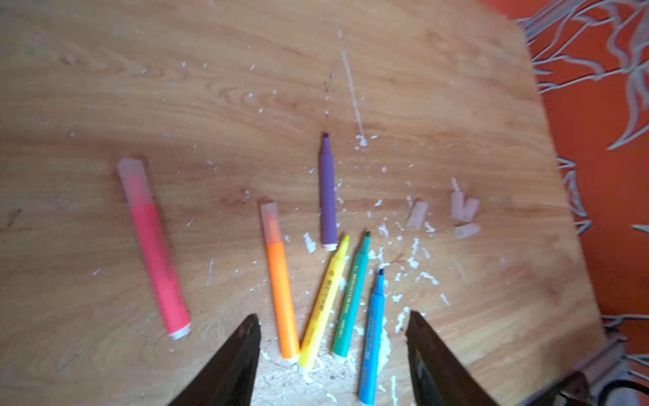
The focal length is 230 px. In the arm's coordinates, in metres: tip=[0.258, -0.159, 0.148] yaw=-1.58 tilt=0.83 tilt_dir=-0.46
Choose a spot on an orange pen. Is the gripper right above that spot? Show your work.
Orange pen: pixel (279, 280)
Where the gripper would land: (266, 290)
Offset right in the picture ≈ 0.010 m
Offset up in the picture ≈ 0.008 m
Picture right, in the arm's axes = (cos(yaw), sin(yaw)) = (cos(-1.58), sin(-1.58)) = (-0.009, -1.000)
Picture up, in the arm's axes = (-sin(yaw), cos(yaw)) = (1.000, -0.009)
Move = offset right × picture right + offset up × picture up = 0.010 × (-0.009, -1.000) + 0.008 × (1.000, -0.009) = (0.008, -0.010) m
New position = tip + move = (0.258, -0.159) + (0.008, -0.010) = (0.266, -0.169) m
Length of the move = √(0.008² + (-0.010)²) = 0.013 m
Lined up (within 0.02 m)? 0.013 < 0.02, so yes
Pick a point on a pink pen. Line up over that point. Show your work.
Pink pen: pixel (154, 245)
Where the gripper would land: (266, 290)
Offset right in the picture ≈ -0.087 m
Offset up in the picture ≈ 0.035 m
Picture right, in the arm's axes = (cos(yaw), sin(yaw)) = (cos(-1.58), sin(-1.58)) = (-0.009, -1.000)
Picture up, in the arm's axes = (-sin(yaw), cos(yaw)) = (1.000, -0.009)
Move = offset right × picture right + offset up × picture up = -0.087 × (-0.009, -1.000) + 0.035 × (1.000, -0.009) = (0.036, 0.087) m
New position = tip + move = (0.258, -0.159) + (0.036, 0.087) = (0.294, -0.072) m
Length of the move = √(0.036² + 0.087²) = 0.094 m
Lined up to begin with (within 0.02 m)? 0.094 ≥ 0.02, so no
